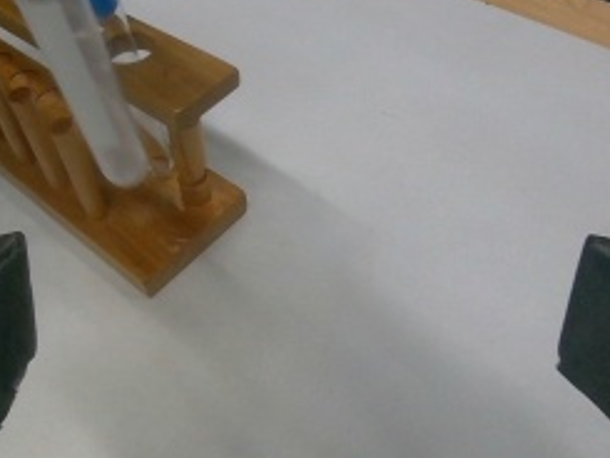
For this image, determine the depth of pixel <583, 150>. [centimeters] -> 31.0 centimetres
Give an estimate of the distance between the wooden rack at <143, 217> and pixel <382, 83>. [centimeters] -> 17.6 centimetres
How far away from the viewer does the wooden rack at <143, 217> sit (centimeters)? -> 24.8 centimetres
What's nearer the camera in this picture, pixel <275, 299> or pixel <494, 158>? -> pixel <275, 299>
